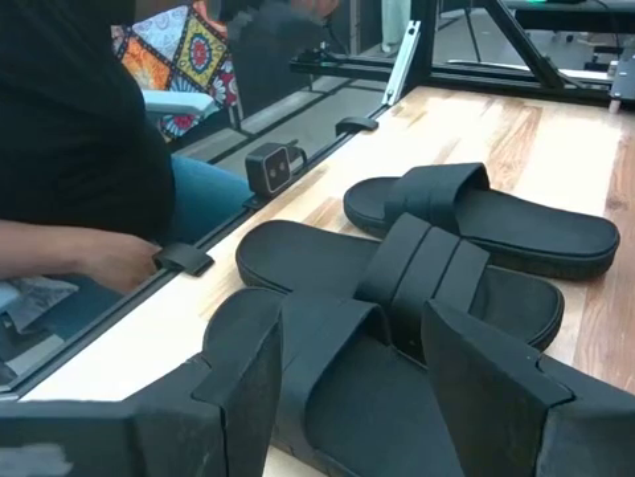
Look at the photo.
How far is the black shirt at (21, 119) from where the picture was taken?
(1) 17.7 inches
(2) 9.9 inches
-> (1)
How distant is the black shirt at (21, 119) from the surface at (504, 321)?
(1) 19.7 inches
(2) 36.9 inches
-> (1)
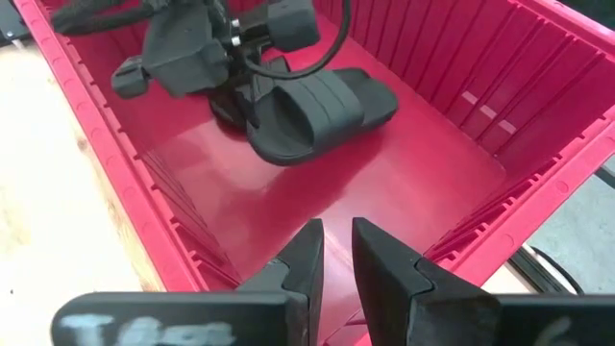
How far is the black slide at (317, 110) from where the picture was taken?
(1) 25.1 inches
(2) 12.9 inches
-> (2)
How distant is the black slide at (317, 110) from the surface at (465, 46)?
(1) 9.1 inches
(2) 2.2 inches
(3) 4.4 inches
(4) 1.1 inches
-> (1)
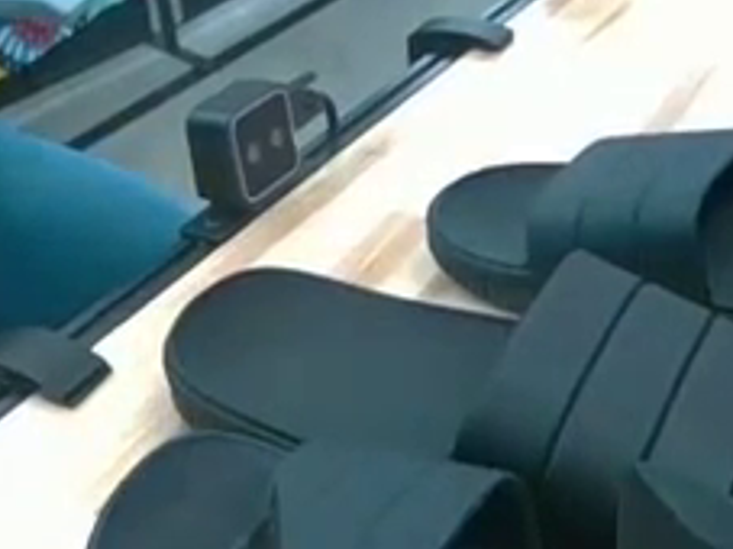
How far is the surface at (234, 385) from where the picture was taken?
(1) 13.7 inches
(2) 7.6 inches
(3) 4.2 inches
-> (1)
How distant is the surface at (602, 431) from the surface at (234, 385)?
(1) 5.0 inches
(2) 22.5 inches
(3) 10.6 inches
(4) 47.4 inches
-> (1)
